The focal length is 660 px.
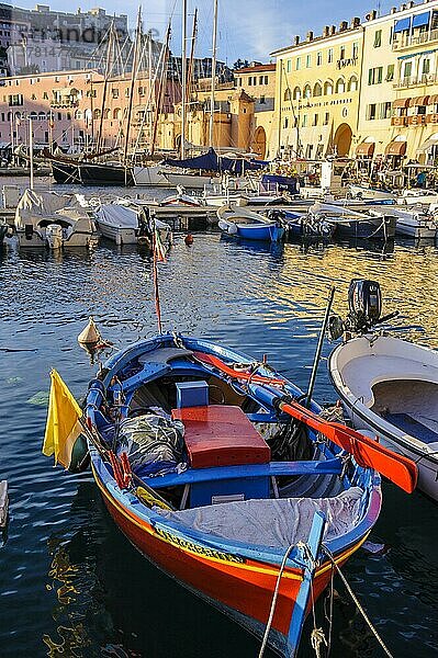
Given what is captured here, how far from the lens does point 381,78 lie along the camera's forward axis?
61.5m

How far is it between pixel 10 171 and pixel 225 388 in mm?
72974

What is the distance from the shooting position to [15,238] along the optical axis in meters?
33.7

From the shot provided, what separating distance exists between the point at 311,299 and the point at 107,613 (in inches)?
639

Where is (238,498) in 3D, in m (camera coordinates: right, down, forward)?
(0.22, 1.86, 7.25)

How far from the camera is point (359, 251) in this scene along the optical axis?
1316 inches

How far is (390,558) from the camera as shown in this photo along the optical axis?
8.05 m

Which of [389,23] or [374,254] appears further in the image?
[389,23]

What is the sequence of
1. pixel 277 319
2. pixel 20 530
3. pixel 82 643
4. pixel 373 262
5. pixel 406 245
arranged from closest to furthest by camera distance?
pixel 82 643 < pixel 20 530 < pixel 277 319 < pixel 373 262 < pixel 406 245

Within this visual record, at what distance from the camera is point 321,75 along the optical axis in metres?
70.4

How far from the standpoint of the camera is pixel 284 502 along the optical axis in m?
6.72

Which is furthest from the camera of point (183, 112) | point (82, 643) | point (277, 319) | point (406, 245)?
point (183, 112)

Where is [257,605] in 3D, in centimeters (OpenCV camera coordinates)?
(34, 245, 584)

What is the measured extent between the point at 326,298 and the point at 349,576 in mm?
15247

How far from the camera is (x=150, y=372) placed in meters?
10.6

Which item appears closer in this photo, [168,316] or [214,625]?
[214,625]

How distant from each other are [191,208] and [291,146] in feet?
121

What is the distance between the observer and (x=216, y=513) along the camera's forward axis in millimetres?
6465

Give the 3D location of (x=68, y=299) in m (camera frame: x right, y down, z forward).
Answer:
(-4.86, -0.94, 21.33)

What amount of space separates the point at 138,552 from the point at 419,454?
364 cm

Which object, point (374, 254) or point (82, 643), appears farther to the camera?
point (374, 254)

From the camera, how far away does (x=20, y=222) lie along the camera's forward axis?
3159cm

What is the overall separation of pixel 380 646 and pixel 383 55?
206ft
